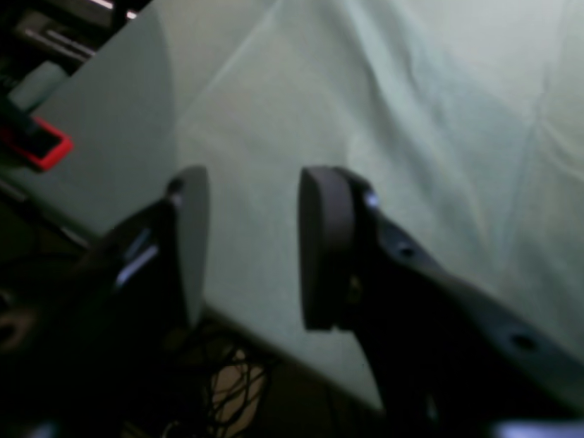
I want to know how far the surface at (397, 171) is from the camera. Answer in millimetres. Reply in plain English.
The distance between the lens and the surface at (397, 171) is 285 mm.
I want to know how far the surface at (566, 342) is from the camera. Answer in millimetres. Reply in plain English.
The distance between the lens and the surface at (566, 342) is 244 mm.
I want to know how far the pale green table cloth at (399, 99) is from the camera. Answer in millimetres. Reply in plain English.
The distance between the lens and the pale green table cloth at (399, 99) is 316 mm.
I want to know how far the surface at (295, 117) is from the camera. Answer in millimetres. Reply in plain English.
The distance between the lens and the surface at (295, 117) is 300 mm.
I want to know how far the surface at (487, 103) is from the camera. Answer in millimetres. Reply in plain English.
The distance between the lens and the surface at (487, 103) is 321 mm.
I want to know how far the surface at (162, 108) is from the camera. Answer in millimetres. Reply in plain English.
The distance between the lens and the surface at (162, 108) is 291 mm.
